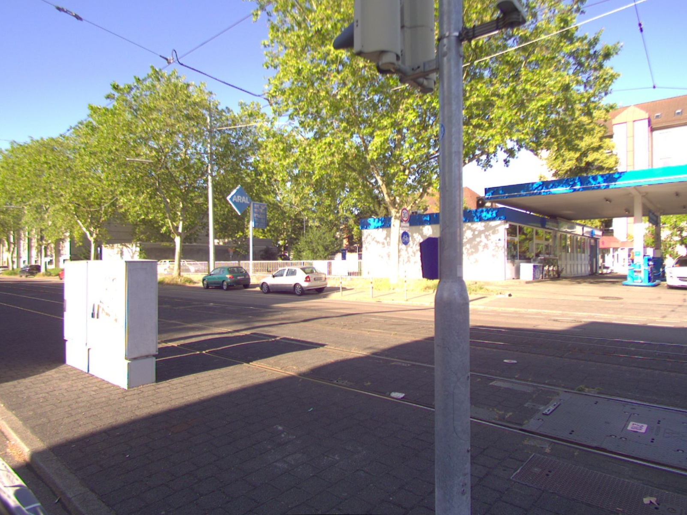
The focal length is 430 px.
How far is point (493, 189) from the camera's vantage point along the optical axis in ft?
75.6

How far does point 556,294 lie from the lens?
17.8 m

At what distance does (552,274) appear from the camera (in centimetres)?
2610

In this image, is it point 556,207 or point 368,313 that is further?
point 556,207

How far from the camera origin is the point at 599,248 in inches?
1644

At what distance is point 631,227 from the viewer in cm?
4975

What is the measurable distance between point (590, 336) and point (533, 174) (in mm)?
59713

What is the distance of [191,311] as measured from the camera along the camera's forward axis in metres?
12.5

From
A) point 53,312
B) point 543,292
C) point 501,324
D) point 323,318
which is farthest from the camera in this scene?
point 543,292

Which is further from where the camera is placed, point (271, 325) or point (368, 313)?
point (368, 313)

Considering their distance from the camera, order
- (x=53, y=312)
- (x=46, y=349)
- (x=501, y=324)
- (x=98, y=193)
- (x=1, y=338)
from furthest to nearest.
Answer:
(x=98, y=193), (x=53, y=312), (x=501, y=324), (x=1, y=338), (x=46, y=349)

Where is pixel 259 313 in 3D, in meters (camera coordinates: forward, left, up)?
(11.67, 2.30, -1.50)

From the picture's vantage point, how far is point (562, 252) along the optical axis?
3153cm

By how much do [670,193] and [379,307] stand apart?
17561 millimetres

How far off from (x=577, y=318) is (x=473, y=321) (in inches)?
135

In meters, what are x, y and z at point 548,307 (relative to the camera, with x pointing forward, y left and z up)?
(14.32, -6.79, -1.62)

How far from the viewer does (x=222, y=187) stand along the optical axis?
32299mm

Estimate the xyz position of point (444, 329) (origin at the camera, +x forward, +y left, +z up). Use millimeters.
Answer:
(8722, -2044, -1427)

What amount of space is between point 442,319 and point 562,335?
9.75 ft

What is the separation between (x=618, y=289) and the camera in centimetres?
1894

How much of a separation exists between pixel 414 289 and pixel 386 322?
10581 millimetres

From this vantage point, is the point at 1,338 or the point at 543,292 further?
the point at 543,292

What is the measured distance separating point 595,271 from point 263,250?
3822cm
